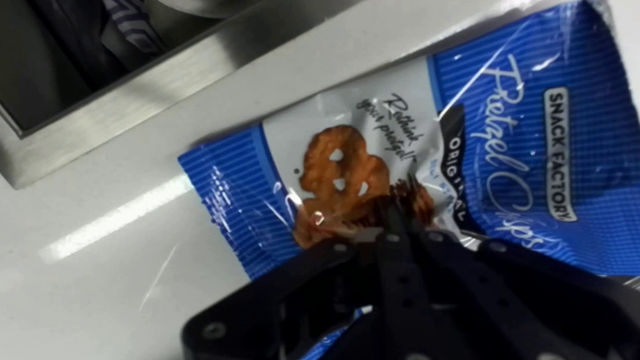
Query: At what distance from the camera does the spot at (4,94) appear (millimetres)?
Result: 155
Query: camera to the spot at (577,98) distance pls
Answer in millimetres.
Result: 157
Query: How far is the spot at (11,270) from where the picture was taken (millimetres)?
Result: 176
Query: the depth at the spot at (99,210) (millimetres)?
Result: 171
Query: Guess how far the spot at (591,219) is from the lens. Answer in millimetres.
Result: 163
